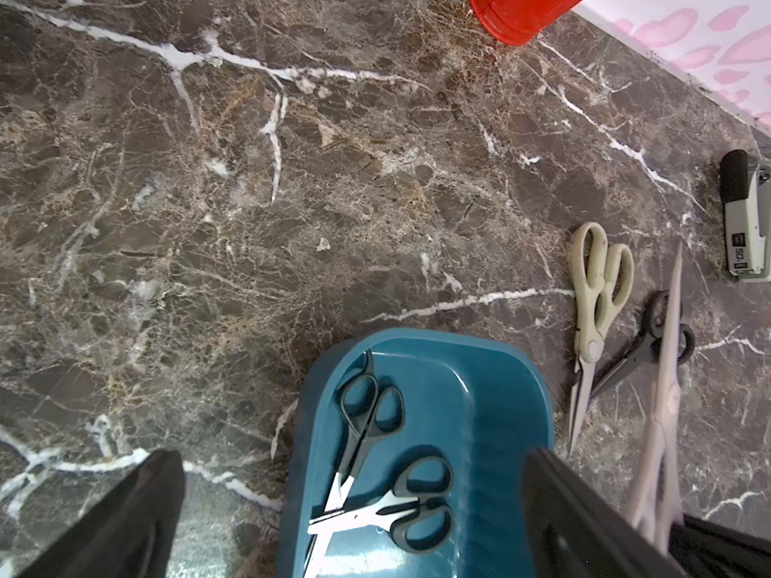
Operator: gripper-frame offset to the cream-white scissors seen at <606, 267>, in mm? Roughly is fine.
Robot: Right: 249 mm; down: 105 mm; forward: 273 mm.
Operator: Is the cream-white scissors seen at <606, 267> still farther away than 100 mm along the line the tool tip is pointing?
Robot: Yes.
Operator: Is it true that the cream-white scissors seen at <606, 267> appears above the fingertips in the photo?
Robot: Yes.
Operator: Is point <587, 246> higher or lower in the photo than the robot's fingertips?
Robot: Higher.
